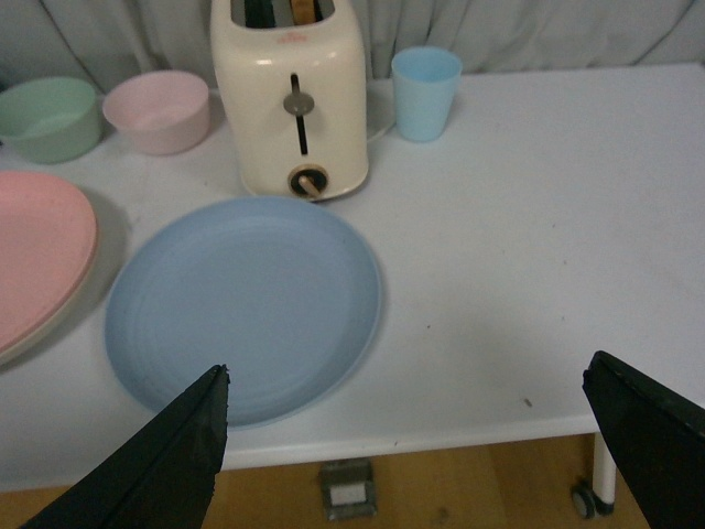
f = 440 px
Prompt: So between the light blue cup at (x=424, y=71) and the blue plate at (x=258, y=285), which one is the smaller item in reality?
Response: light blue cup

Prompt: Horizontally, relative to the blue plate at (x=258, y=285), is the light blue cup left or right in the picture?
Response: right

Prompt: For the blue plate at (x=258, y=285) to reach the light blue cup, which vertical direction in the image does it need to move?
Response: up

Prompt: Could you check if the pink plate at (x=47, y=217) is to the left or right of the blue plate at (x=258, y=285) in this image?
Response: left

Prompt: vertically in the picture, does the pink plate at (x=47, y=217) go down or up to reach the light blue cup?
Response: up

